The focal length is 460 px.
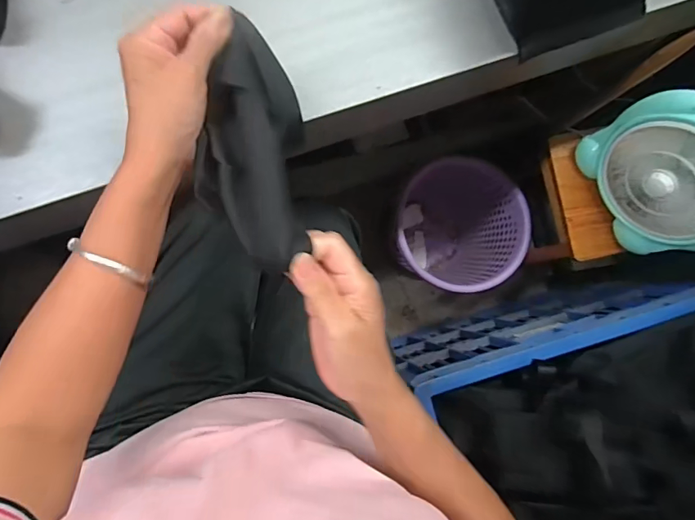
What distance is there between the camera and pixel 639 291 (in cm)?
100.5

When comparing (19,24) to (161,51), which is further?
(19,24)

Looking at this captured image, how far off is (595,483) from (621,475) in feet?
0.262

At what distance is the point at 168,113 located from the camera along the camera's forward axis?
1.014ft

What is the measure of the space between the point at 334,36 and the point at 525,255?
0.648 meters

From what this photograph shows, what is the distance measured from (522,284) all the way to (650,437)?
18.45 inches

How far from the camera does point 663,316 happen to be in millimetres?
751

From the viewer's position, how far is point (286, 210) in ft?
1.064

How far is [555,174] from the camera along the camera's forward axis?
83.0 cm

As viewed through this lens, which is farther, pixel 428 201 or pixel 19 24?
pixel 428 201

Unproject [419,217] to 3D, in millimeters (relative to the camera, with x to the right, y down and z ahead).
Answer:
(179, -109, 1189)

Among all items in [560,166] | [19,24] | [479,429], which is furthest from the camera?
[560,166]

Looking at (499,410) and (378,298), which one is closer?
(378,298)

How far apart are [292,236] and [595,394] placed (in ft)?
2.069

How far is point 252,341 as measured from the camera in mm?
553

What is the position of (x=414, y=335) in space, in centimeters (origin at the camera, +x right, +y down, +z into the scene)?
(16.2, 18.7, 117.2)

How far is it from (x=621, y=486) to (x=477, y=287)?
37.4 centimetres

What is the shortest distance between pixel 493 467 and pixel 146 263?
571 mm

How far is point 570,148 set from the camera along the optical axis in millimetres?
825

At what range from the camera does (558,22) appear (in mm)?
488

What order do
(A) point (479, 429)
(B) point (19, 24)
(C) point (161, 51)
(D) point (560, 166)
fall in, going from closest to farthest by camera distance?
(C) point (161, 51)
(B) point (19, 24)
(A) point (479, 429)
(D) point (560, 166)

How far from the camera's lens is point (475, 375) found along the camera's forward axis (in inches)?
27.87

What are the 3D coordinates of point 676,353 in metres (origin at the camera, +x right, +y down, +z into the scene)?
(0.482, 0.137, 0.730)
